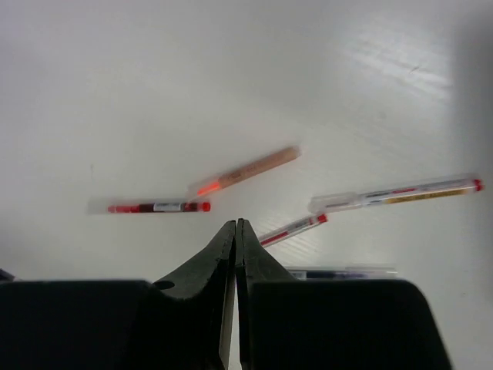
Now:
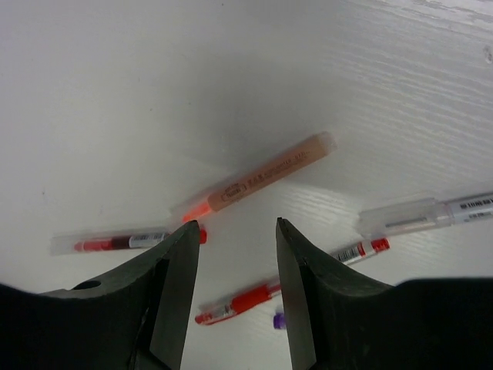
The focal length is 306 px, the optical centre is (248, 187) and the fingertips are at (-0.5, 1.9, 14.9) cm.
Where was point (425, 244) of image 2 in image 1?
[348, 218]
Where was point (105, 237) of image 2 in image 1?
[133, 203]
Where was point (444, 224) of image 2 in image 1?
[357, 206]
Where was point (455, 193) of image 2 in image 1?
[366, 189]
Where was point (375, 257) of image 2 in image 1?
[319, 226]
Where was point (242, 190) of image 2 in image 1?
[242, 175]
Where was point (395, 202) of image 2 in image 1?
[332, 192]
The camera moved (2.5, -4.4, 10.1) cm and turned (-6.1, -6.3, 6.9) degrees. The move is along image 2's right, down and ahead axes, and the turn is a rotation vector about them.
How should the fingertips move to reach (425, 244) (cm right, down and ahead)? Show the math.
Match in image 1: (348, 218)
Lens distortion: small
With the camera's turn undone = (348, 218) rotated by (6.1, 6.3, -6.9) degrees = (388, 171)
Parallax in y = 171 - 244 = -73 px
Pixels from centre = 171 - 187 = -16 px
Depth = (focal length * move down - pixels from centre * move ahead) / parallax = (306 * (-4.4) - (-16) * 10.1) / (-73) = (-1346.4 - (-161.6)) / (-73) = -1184.8 / (-73) = 16.2 cm
Right of the camera ~ 9.5 cm
Down from the camera ~ 3.1 cm
Offset = (right, down, depth) - fingertips = (9.5, 3.1, 16.2) - (-0.5, 1.9, 14.9) = (10.0, 1.2, 1.3) cm
Between the fingers? no
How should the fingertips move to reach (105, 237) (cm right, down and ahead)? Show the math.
Match in image 1: (133, 203)
Lens distortion: small
With the camera's turn undone = (133, 203) rotated by (6.1, 6.3, -6.9) degrees = (171, 182)
Parallax in x = 171 - 105 = 66 px
Pixels from centre = 171 - 248 = -77 px
Depth = (focal length * move right - pixels from centre * move ahead) / parallax = (306 * 2.5 - (-77) * 10.1) / 66 = (765 - (-777.7)) / 66 = 1542.7 / 66 = 23.4 cm
Right of the camera = (x - centre x) * depth / focal length = (105 - 248) * 23.4 / 306 = -10.9 cm
Down from the camera = (y - centre y) * depth / focal length = (237 - 187) * 23.4 / 306 = 3.8 cm
Offset = (right, down, depth) - fingertips = (-10.9, 3.8, 23.4) - (-0.5, 1.9, 14.9) = (-10.4, 1.9, 8.5) cm
Between the fingers? no
